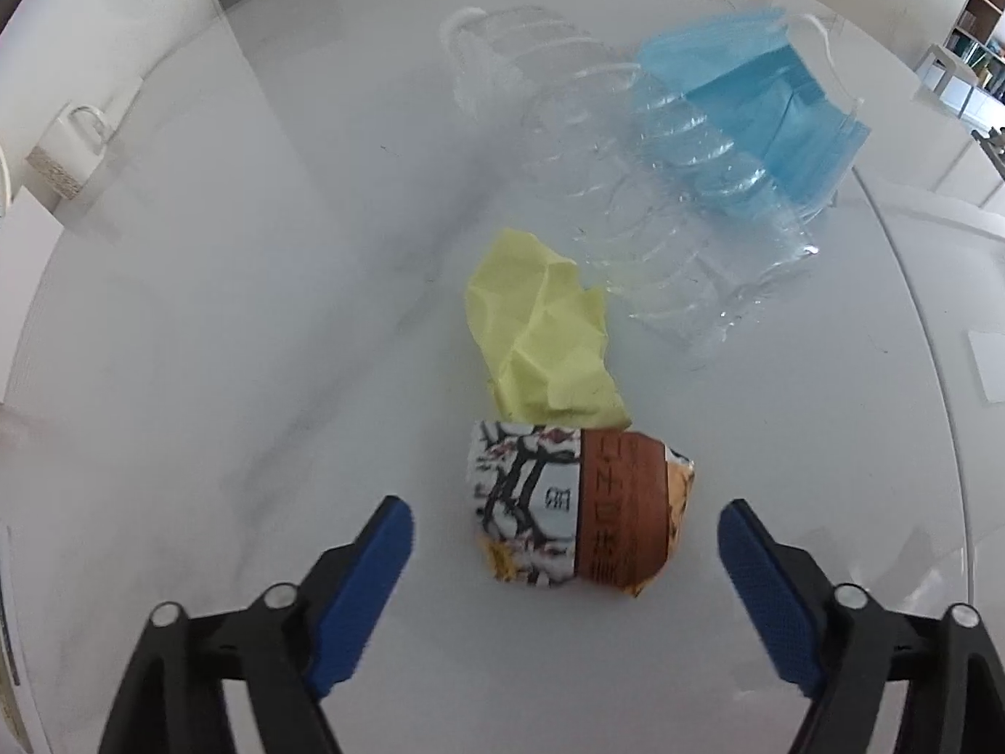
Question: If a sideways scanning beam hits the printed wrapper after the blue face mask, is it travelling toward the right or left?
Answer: Left.

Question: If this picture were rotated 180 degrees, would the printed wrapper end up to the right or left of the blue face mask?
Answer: Right.

